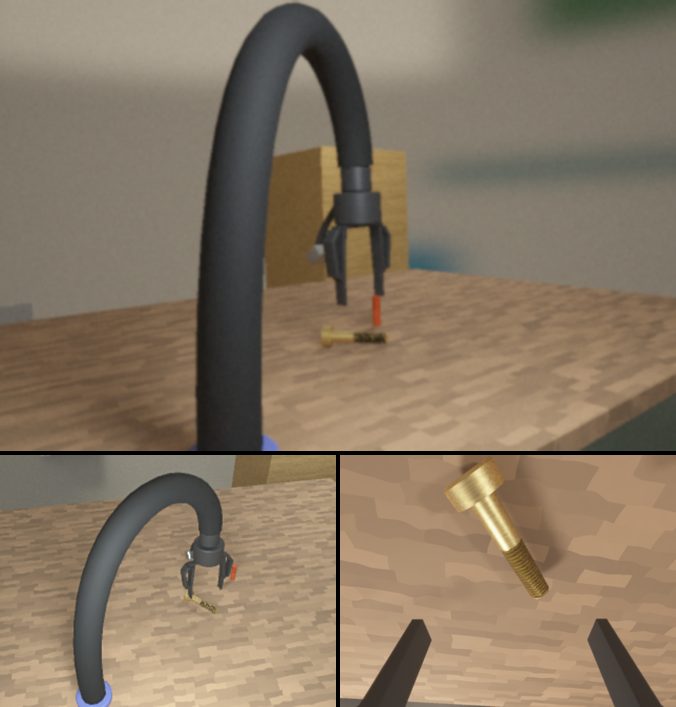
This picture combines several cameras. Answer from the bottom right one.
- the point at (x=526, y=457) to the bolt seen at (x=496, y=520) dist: 49 millimeters
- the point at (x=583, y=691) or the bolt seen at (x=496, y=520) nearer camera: The bolt seen at (x=496, y=520)
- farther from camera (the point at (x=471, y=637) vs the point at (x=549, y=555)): The point at (x=471, y=637)
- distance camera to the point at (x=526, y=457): 125 millimeters
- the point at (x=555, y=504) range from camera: 144 millimeters
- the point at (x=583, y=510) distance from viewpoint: 147 millimeters
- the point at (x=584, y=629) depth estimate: 241 millimeters
